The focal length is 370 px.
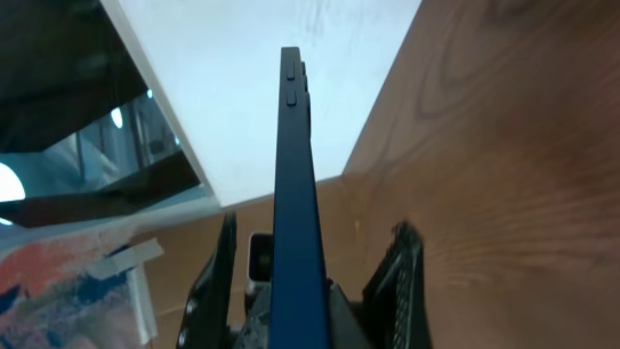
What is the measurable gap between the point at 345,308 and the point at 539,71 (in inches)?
13.68

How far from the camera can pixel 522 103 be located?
1.210ft

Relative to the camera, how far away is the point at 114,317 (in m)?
0.854

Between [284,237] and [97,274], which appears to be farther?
[97,274]

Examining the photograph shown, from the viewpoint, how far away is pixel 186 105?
530 millimetres

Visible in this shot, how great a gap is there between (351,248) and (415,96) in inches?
21.53

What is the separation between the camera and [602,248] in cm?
32.8

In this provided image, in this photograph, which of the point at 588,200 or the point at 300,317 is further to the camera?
the point at 588,200

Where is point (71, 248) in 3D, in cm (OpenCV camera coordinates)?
(-60.6, 18.7, 89.9)

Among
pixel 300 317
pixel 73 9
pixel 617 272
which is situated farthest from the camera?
pixel 73 9

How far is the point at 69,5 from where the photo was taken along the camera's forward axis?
3.617ft

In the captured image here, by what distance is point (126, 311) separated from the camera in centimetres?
86.4

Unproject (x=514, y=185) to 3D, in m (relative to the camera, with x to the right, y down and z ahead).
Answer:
(0.218, 0.012, 0.408)

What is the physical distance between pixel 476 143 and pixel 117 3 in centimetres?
41.8

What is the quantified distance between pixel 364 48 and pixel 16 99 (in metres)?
1.008

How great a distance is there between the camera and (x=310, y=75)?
0.557m

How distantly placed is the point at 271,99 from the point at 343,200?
52.2cm

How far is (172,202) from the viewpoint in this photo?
0.992 meters

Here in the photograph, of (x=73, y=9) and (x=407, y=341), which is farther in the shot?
(x=73, y=9)

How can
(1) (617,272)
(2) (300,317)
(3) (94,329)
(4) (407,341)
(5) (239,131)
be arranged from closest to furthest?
(2) (300,317) < (4) (407,341) < (1) (617,272) < (5) (239,131) < (3) (94,329)

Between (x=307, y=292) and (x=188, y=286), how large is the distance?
942 millimetres

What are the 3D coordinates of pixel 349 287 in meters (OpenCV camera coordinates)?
(0.103, 0.296, 0.969)

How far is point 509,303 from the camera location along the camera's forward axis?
46.9 cm
